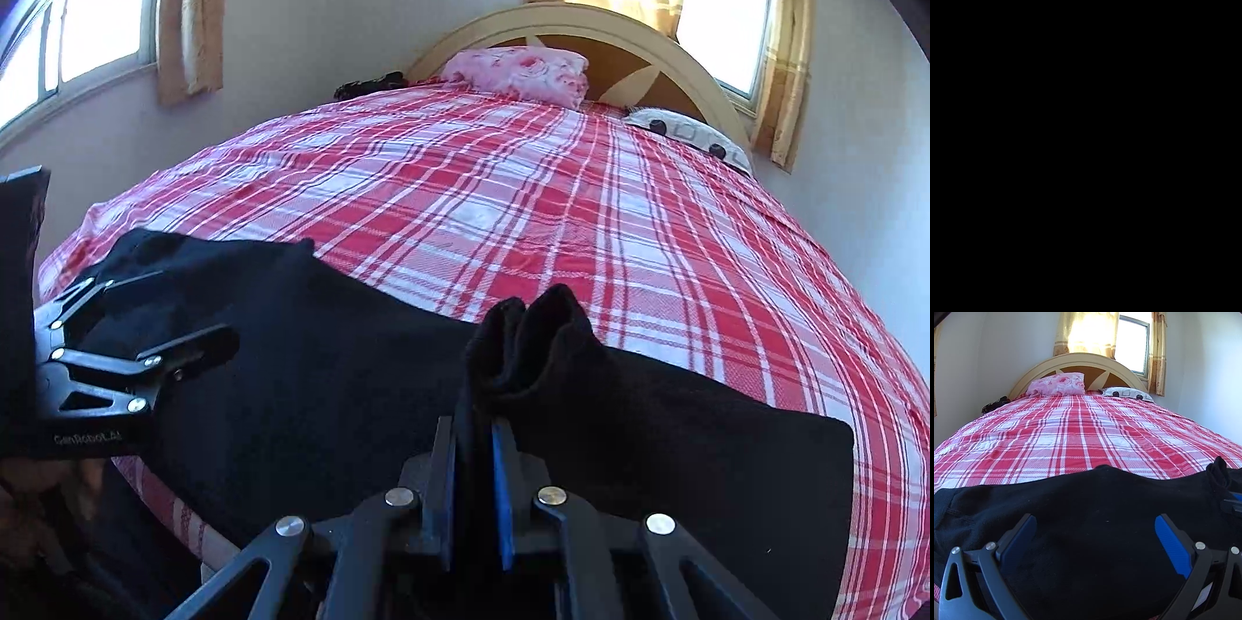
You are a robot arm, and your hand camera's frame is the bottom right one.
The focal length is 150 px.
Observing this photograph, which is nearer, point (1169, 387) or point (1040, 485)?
point (1040, 485)

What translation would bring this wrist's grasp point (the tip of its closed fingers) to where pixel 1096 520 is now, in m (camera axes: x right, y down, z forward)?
(0.002, 0.009, 0.000)

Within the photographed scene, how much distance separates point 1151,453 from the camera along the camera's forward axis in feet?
0.947

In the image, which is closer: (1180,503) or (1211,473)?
(1180,503)

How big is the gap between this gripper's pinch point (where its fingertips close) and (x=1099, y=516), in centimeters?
0.8

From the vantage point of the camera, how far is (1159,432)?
422mm

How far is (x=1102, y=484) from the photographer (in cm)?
15.7

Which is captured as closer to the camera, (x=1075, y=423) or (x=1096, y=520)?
(x=1096, y=520)

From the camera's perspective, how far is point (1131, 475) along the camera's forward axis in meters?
0.167

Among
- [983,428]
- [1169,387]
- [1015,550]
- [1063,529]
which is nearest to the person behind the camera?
[1015,550]

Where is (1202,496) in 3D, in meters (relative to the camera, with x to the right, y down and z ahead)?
(0.159, 0.040, 0.153)

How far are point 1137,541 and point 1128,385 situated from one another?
6.505 feet

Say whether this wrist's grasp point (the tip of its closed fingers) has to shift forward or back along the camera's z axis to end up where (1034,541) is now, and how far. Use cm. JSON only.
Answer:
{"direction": "back", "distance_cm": 2.1}

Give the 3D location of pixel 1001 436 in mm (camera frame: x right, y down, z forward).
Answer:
(-229, -81, 331)

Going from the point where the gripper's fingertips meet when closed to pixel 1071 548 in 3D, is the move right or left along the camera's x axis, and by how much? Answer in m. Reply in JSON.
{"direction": "left", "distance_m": 0.020}

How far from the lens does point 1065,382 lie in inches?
46.05

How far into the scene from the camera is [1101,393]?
1.544 meters

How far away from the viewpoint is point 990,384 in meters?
1.410

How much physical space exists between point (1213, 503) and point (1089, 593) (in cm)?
19.3

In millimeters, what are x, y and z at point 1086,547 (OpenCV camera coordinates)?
(-2, 68, 109)

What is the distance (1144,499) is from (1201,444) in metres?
0.326

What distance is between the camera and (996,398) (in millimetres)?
1523

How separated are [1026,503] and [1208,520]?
0.690ft

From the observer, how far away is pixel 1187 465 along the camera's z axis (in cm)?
23.4

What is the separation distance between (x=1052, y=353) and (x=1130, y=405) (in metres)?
1.349

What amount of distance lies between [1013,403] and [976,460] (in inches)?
34.24

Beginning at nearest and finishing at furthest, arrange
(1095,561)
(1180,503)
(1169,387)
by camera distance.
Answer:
(1095,561), (1180,503), (1169,387)
